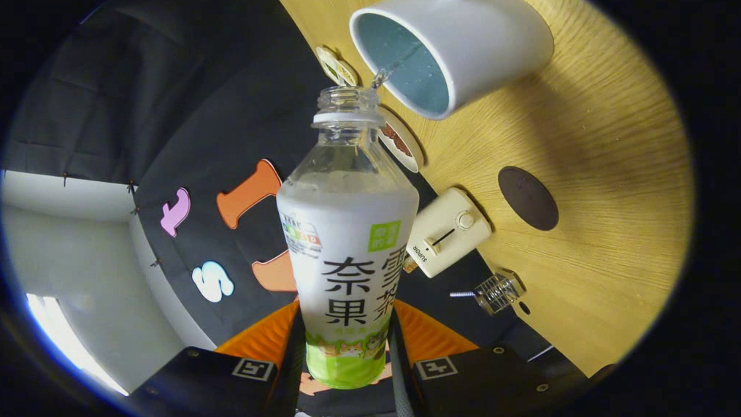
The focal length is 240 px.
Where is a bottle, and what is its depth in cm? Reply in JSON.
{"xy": [349, 196], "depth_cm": 7.8}
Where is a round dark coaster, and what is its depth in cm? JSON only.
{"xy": [527, 196], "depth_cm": 19.7}
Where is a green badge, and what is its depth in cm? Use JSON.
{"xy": [385, 232], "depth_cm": 8.2}
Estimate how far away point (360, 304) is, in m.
0.094
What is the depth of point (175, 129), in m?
0.944
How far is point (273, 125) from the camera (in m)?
0.819
